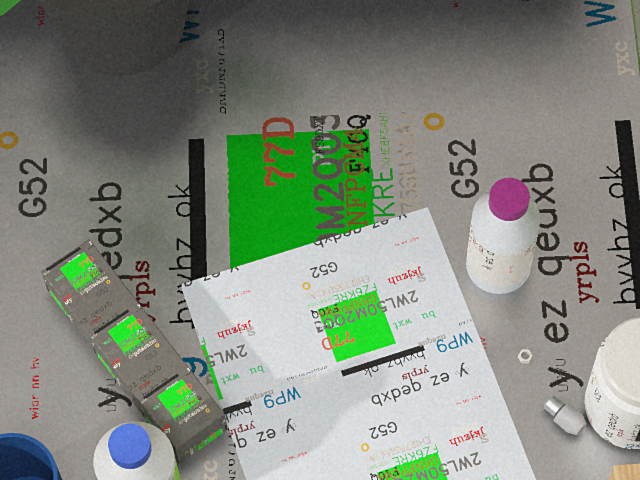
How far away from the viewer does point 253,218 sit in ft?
5.511

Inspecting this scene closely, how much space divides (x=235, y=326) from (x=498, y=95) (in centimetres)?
29.8

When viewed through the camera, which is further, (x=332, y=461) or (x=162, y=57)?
(x=162, y=57)

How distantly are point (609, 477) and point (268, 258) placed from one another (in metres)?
0.325

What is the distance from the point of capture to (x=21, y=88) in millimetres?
1732

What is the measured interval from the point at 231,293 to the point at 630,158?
0.346 meters

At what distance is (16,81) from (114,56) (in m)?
0.098

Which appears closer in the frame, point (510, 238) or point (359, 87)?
point (510, 238)

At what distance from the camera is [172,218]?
1.681 meters

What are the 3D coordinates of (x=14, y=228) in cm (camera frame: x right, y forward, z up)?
(-24.8, 167.9, 0.9)

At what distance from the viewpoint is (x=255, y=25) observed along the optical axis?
1754 millimetres

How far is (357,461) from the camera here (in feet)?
5.228

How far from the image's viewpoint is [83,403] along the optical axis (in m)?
1.616

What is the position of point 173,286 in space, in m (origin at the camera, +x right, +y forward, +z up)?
(-0.117, 1.656, -0.037)

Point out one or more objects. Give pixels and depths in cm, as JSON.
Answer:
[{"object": "box", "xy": [134, 350], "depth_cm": 159.4}, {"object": "bottle", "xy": [502, 237], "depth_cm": 156.3}]

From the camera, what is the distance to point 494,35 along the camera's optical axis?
1.747m

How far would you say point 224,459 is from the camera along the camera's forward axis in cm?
159.6

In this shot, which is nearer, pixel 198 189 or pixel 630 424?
pixel 630 424
